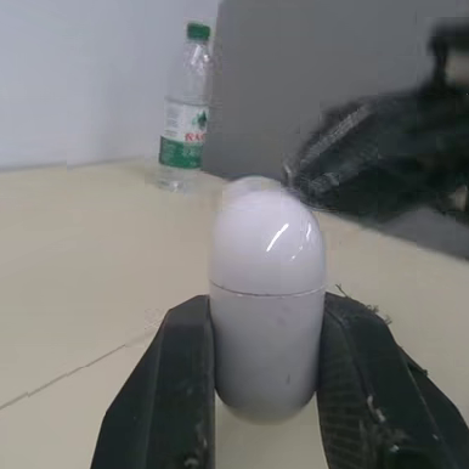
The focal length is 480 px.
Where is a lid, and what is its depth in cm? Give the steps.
Pixel: (266, 239)
Edges: (213, 242), (322, 242)
Apparent size = 322 − 213 = 109 px
Real size ≈ 1.8 cm
Depth = focal length × real size / apparent size = 480 × 1.8 / 109 = 7.9 cm
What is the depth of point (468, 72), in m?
0.133
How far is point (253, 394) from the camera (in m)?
0.080
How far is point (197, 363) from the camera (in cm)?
7.1
